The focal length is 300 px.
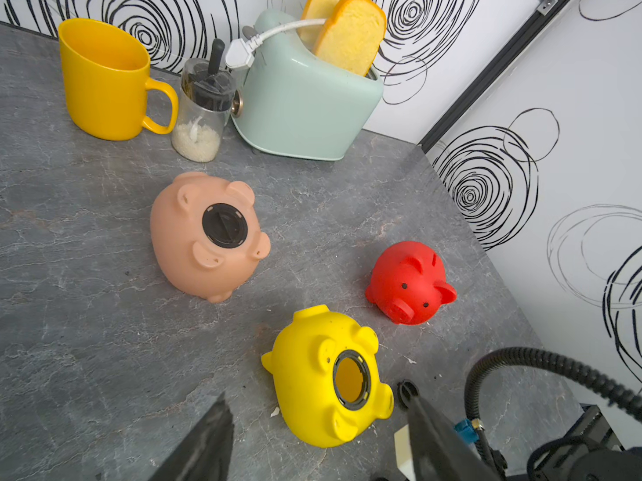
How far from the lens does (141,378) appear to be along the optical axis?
10.34 inches

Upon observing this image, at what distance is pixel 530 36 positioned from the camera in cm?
70.5

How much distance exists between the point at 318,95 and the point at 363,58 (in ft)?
0.319

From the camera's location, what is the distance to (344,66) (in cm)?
45.7

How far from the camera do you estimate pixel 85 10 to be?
0.441 m

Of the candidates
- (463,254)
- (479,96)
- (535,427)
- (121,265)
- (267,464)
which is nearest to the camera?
(267,464)

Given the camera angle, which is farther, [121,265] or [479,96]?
[479,96]

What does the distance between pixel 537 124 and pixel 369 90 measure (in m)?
0.494

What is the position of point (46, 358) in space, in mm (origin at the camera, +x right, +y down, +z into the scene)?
(-224, 90, 238)

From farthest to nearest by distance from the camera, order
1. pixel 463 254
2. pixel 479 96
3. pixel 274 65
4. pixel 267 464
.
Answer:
pixel 479 96
pixel 463 254
pixel 274 65
pixel 267 464

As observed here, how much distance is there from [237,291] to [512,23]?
83.8 cm

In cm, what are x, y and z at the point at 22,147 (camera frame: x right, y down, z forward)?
(-32.1, -9.4, 31.6)

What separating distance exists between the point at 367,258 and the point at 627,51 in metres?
0.648

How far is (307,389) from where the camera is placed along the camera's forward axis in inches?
9.77

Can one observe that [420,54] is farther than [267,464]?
Yes

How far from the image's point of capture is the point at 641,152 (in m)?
0.568

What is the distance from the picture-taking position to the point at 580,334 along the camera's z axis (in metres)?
0.635

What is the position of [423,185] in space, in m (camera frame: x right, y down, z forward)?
(0.263, -0.132, 0.762)

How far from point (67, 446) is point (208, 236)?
0.587 ft

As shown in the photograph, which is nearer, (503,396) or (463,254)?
(503,396)

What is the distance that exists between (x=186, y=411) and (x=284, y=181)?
340 millimetres

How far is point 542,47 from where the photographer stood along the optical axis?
2.300 ft

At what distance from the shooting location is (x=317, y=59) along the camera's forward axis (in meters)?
0.413
